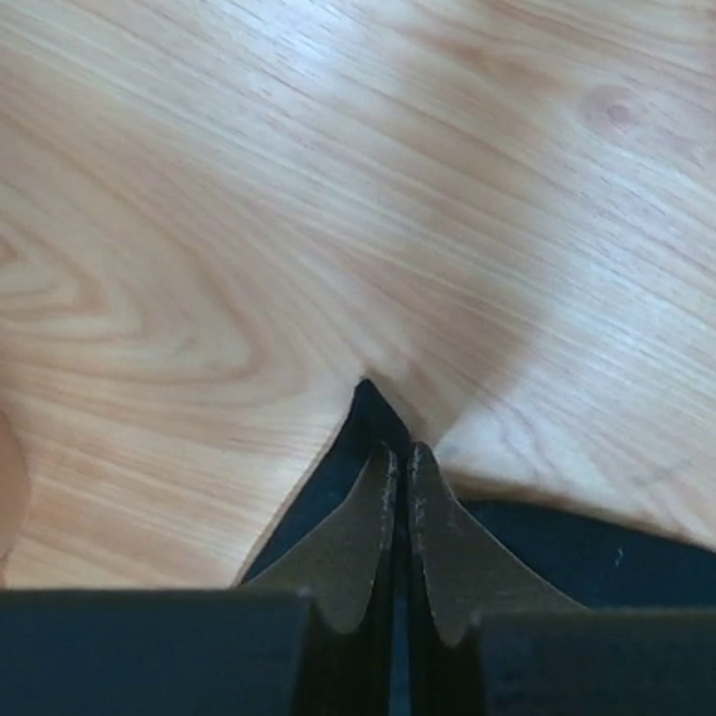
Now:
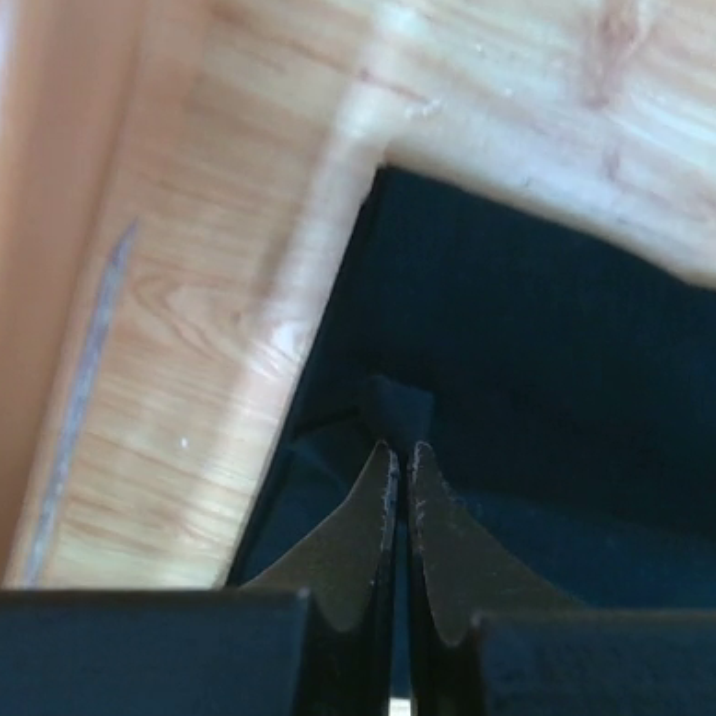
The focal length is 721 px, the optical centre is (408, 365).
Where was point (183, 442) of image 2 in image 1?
out of view
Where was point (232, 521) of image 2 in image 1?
out of view
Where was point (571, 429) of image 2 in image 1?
out of view
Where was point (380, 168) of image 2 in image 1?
out of view
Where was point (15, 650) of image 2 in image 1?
on the gripper
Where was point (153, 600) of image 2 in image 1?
on the gripper
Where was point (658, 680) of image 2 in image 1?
on the gripper
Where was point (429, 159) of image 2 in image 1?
out of view
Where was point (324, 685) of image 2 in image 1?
on the gripper
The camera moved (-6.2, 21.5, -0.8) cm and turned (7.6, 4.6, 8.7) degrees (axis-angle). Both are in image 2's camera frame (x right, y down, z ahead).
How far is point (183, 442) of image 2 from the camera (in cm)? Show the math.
Same point in image 1: out of view, so can't triangulate
Estimated depth ≈ 24.1 cm
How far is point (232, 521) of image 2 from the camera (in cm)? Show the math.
Same point in image 1: out of view, so can't triangulate
Estimated depth ≈ 25.6 cm
